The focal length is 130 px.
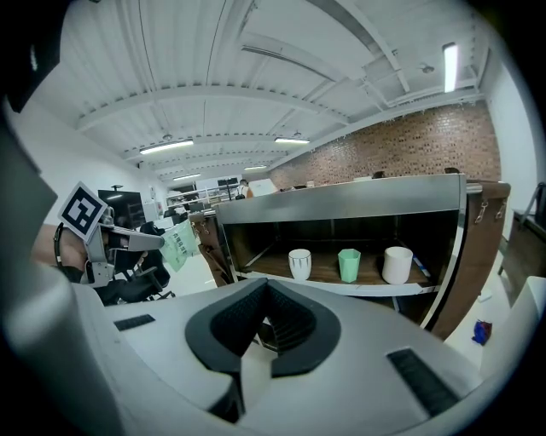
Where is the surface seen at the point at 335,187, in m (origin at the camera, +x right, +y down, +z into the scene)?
(0.139, -0.063, 0.257)

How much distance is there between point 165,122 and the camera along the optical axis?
5.654 ft

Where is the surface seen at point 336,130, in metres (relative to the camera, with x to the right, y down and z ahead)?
(1.905, -2.517, 3.116)

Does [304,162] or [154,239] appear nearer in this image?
[154,239]

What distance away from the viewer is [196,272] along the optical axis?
1899 mm

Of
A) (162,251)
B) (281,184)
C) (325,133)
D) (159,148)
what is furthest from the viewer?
(281,184)

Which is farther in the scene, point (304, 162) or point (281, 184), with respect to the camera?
point (281, 184)

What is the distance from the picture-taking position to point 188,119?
1922mm

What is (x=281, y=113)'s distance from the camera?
2427 millimetres

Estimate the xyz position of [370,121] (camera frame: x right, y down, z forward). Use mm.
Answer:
(2467, -2375, 2282)

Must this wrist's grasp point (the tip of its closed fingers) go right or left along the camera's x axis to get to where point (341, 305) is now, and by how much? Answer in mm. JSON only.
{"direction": "right", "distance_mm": 49}

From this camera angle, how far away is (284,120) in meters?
2.708

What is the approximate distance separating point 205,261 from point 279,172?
4.476 meters

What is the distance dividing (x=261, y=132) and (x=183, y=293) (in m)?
3.952

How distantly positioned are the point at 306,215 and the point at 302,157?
4.673m

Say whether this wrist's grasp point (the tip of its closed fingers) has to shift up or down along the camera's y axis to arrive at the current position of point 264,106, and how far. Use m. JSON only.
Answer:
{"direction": "up", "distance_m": 2.245}

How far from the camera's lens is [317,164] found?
394.2 centimetres

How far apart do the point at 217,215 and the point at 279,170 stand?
17.439 feet

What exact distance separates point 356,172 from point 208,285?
13.485 ft

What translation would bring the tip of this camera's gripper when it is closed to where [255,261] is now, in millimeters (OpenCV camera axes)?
(-69, 167, 498)

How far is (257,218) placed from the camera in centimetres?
37.9

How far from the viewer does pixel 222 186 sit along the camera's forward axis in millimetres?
4225

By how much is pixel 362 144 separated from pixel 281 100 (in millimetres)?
2358

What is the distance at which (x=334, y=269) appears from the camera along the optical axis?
1.413 ft

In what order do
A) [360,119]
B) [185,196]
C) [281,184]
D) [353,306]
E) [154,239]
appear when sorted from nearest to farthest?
[353,306] < [154,239] < [360,119] < [185,196] < [281,184]

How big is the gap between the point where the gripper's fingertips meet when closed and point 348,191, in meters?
0.246

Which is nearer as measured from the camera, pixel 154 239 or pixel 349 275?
pixel 154 239
